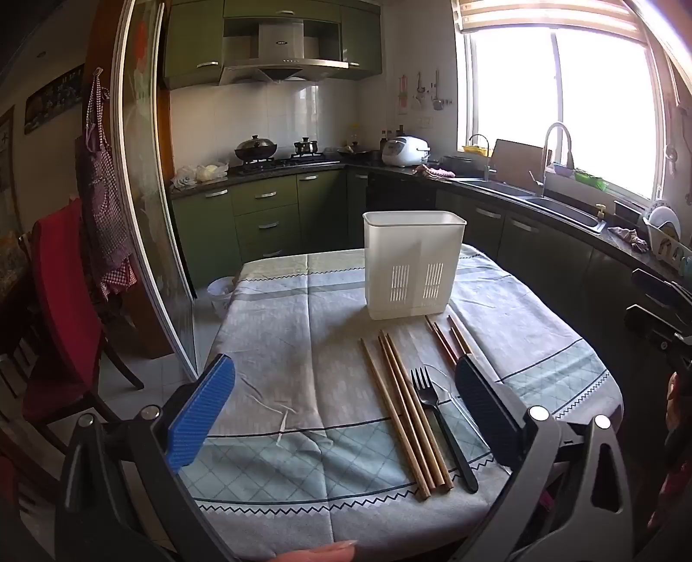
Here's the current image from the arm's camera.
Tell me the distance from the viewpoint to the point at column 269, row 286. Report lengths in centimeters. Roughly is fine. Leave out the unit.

51

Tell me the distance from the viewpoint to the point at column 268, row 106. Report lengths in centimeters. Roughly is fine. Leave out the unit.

181

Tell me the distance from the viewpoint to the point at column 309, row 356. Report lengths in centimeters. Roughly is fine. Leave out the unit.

35

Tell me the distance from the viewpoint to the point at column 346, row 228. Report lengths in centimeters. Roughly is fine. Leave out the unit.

211

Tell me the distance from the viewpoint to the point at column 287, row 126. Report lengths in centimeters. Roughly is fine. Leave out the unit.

197

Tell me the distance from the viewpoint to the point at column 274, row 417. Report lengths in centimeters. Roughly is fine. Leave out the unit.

26

